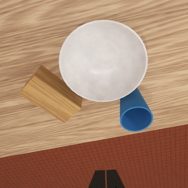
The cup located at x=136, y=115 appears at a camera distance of 410 mm.
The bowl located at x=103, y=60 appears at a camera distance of 390 mm.
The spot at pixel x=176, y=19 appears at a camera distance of 343 mm.
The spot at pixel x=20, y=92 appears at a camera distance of 383 mm.
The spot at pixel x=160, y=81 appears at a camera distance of 419 mm.
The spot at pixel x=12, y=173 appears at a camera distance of 2077 mm.
